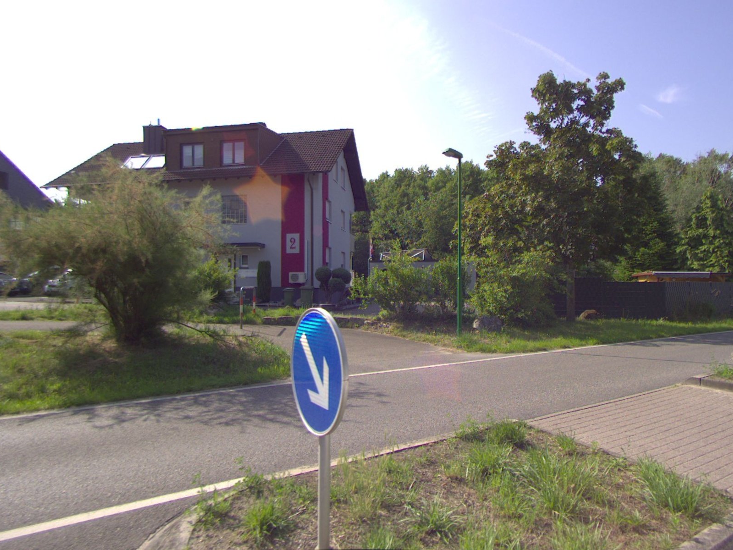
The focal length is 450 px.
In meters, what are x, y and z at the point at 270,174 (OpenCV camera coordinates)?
(-5.19, -5.17, 24.34)

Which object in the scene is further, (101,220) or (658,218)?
(658,218)

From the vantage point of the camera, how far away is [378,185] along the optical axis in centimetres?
6590

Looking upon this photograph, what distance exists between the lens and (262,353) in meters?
8.64

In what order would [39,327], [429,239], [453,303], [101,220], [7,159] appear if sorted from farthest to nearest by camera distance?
[429,239]
[7,159]
[453,303]
[39,327]
[101,220]

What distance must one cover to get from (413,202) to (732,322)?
135 ft

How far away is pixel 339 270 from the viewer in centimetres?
2184

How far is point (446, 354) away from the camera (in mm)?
9044

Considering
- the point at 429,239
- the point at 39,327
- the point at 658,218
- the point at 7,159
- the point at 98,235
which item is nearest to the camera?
the point at 98,235

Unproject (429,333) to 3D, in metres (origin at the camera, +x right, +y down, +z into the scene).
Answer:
(1.68, 1.50, 11.98)

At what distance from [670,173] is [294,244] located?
54.2 metres

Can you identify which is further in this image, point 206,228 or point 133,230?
point 206,228

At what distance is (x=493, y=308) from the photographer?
14.1 meters

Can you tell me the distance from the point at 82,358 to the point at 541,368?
7645mm

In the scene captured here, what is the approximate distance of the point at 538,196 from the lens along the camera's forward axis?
15064 millimetres

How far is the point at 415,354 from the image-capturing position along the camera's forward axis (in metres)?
8.97

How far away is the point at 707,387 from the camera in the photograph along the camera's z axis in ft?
19.6

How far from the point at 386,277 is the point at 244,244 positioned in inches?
478

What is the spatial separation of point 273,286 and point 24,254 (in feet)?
52.2

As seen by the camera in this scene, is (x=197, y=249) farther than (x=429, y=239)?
No

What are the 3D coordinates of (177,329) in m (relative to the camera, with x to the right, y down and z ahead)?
(-4.02, 1.10, 9.57)

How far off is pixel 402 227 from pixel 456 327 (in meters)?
45.7

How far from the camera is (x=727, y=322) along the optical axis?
15508 millimetres
